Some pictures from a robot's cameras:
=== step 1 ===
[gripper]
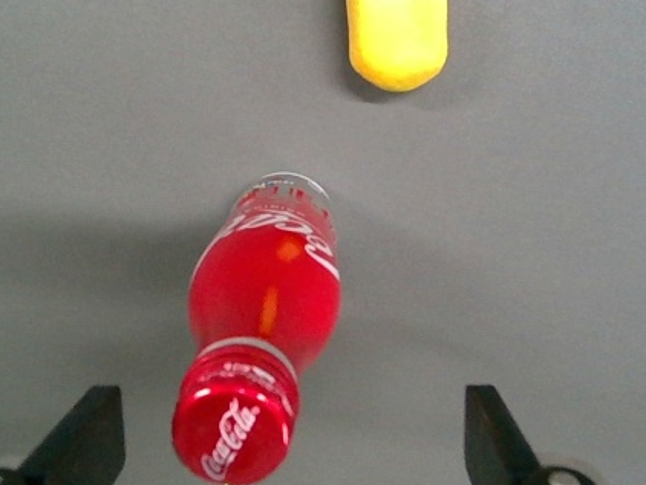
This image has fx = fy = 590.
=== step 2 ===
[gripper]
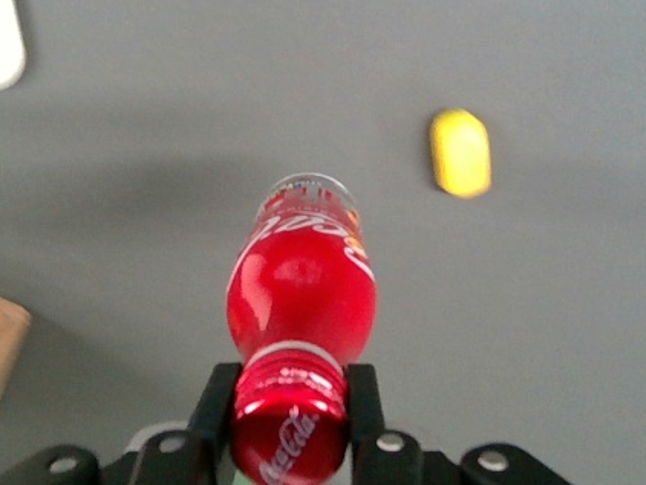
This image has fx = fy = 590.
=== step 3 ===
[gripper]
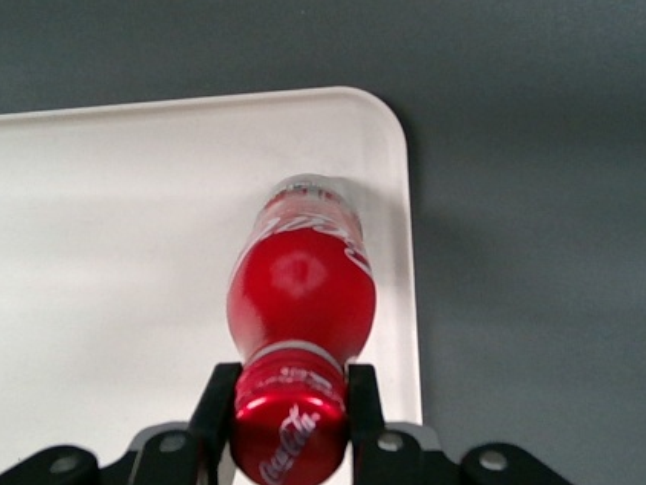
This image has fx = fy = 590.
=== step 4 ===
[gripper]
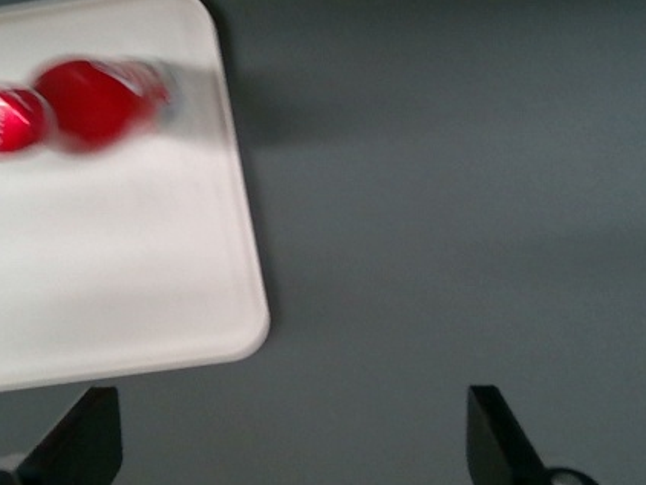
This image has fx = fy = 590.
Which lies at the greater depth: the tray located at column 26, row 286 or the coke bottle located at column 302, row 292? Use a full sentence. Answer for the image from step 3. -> Between the tray located at column 26, row 286 and the coke bottle located at column 302, row 292, the greater distance from the camera belongs to the tray.
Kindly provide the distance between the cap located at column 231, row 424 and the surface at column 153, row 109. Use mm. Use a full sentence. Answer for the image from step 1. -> A string stretched from the cap located at column 231, row 424 to the surface at column 153, row 109 would measure 203 mm.
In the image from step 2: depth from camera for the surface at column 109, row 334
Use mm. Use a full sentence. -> The distance from the camera to the surface at column 109, row 334 is 644 mm.
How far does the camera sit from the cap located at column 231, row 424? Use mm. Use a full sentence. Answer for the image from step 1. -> The estimated depth of the cap located at column 231, row 424 from the camera is 128 mm.
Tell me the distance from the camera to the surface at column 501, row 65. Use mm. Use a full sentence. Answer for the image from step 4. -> The surface at column 501, row 65 has a depth from the camera of 394 mm.
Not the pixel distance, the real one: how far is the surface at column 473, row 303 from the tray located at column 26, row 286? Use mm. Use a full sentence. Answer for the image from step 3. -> A string stretched from the surface at column 473, row 303 to the tray located at column 26, row 286 would measure 258 mm.
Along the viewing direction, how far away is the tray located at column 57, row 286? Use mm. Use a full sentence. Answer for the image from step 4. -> Along the camera's viewing axis, the tray located at column 57, row 286 is 438 mm out.
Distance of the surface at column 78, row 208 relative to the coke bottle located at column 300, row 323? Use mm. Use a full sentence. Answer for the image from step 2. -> The distance of the coke bottle located at column 300, row 323 from the surface at column 78, row 208 is about 481 mm.
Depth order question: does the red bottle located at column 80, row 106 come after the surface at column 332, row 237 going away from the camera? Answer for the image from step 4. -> No
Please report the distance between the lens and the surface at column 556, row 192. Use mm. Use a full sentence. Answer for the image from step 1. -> Judging by eye, the surface at column 556, row 192 is 306 mm from the camera.
